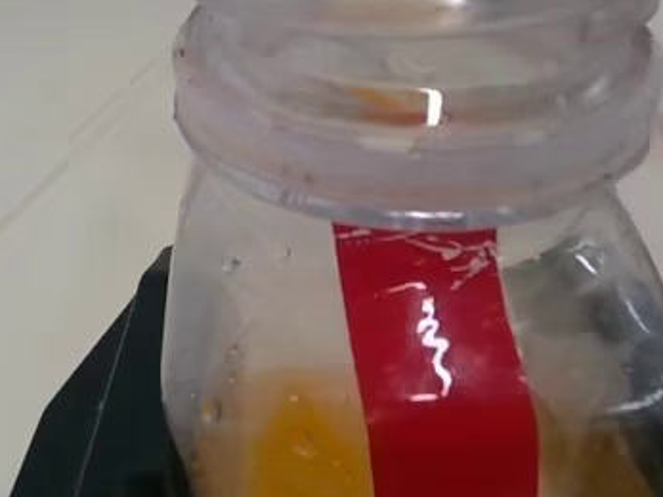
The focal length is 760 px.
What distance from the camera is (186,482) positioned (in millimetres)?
67

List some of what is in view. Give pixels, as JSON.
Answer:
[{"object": "drink", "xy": [310, 488]}]

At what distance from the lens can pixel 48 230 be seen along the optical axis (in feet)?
0.91

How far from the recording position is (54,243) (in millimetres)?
272

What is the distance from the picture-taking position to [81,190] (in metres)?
0.30

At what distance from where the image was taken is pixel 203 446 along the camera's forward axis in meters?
0.07
